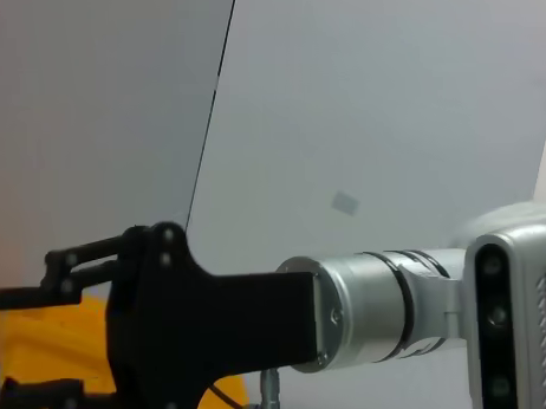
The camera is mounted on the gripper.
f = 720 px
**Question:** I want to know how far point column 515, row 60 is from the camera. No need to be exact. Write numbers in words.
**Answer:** Eighty-four centimetres

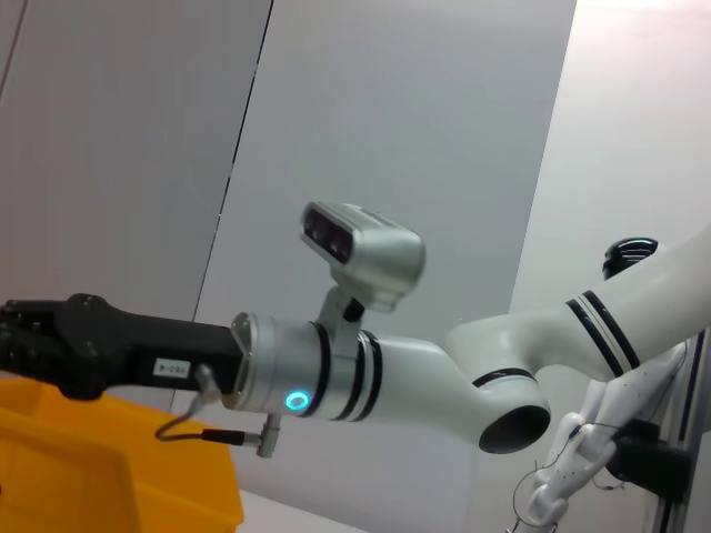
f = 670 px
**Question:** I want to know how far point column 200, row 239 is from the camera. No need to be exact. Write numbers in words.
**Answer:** Eighty-nine centimetres

